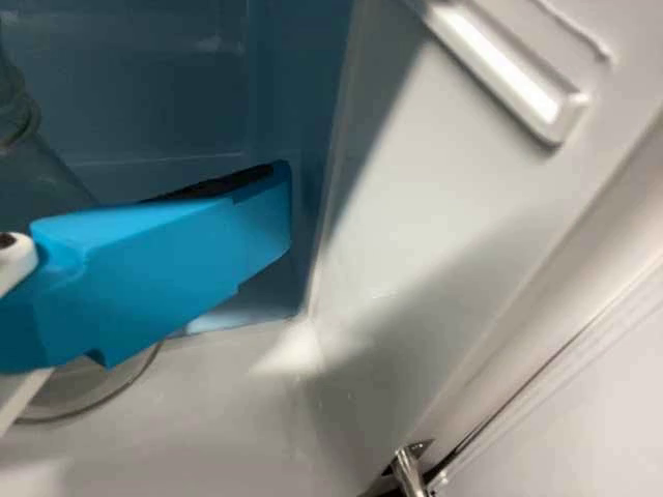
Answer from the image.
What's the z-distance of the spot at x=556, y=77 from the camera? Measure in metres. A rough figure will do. 0.06 metres.
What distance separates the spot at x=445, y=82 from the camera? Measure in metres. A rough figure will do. 0.09 metres.
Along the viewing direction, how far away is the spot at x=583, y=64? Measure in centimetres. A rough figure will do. 6 centimetres.
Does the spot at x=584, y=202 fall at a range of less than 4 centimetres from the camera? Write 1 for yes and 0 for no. 0
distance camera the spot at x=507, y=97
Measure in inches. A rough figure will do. 3 inches.
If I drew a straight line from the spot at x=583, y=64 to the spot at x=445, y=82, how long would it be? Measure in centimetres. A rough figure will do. 3 centimetres.
